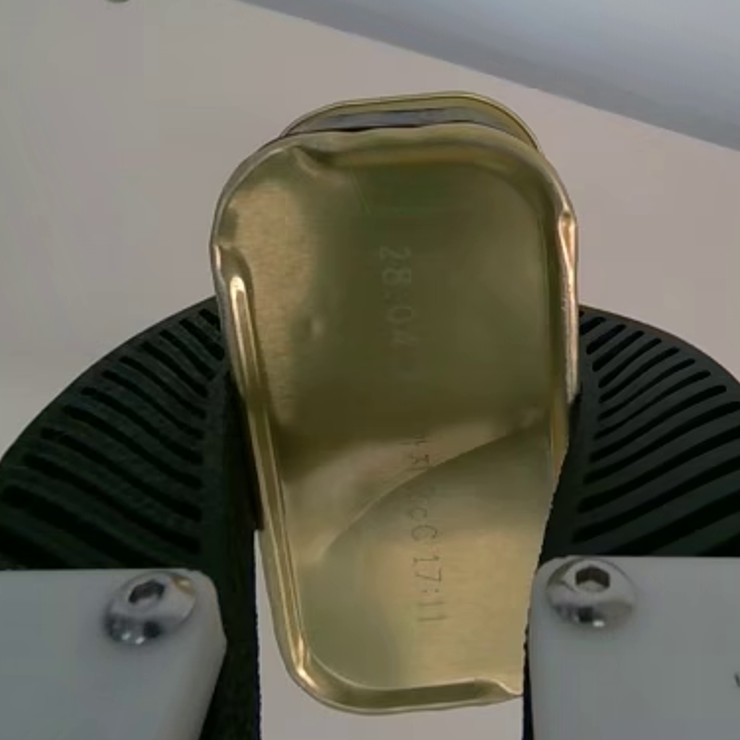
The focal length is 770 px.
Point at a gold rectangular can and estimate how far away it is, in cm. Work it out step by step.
Location: (392, 241)
Opposite edges: (246, 420), (575, 387)
Apparent size = √((575 − 246)² + (420 − 387)²) = 331 px
True size ≈ 4.5 cm
Distance = focal length × true size ÷ apparent size = 770 × 4.5 ÷ 331 = 10.5 cm
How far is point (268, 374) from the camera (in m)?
0.10
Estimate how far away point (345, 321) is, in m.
0.10
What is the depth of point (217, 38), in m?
0.38
